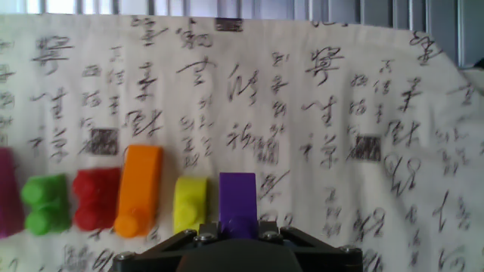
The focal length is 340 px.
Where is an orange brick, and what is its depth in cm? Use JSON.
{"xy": [141, 171], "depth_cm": 35.8}
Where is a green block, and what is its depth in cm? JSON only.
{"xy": [44, 190], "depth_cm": 34.9}
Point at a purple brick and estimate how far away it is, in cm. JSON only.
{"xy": [12, 216], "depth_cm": 36.2}
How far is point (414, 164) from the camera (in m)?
0.40
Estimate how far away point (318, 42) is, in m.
0.39
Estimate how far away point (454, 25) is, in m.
0.41
